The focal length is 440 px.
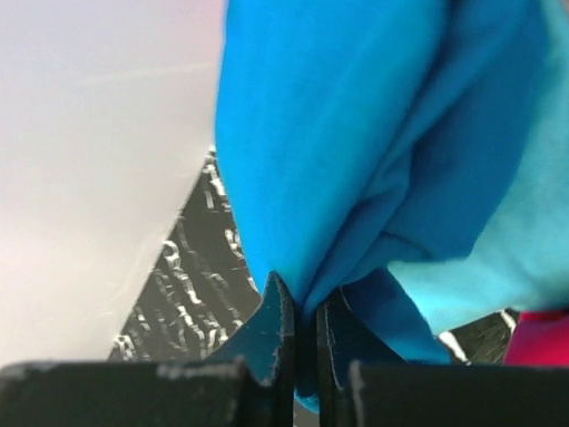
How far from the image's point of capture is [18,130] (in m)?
0.321

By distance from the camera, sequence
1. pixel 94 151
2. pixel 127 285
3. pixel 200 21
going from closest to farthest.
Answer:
pixel 200 21 < pixel 94 151 < pixel 127 285

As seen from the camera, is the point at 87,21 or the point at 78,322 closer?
the point at 87,21

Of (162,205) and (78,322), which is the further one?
(78,322)

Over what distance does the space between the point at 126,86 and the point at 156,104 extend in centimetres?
3.4

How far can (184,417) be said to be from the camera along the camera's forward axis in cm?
3.5

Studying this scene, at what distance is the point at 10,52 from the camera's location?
27.9cm

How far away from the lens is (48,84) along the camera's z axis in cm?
30.7

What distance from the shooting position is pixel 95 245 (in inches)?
18.51

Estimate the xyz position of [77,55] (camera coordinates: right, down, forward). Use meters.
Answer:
(-0.139, -0.106, 0.304)

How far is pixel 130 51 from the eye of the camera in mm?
323

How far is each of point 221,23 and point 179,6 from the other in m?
0.040

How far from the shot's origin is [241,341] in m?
0.088

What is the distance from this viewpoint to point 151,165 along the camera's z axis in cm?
42.6

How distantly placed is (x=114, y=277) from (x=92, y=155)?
0.678ft

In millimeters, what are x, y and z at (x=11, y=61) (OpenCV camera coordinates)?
(-169, -94, 283)

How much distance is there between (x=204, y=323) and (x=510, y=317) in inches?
13.28

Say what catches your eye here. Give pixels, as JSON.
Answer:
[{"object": "teal-blue t-shirt", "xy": [365, 122]}]
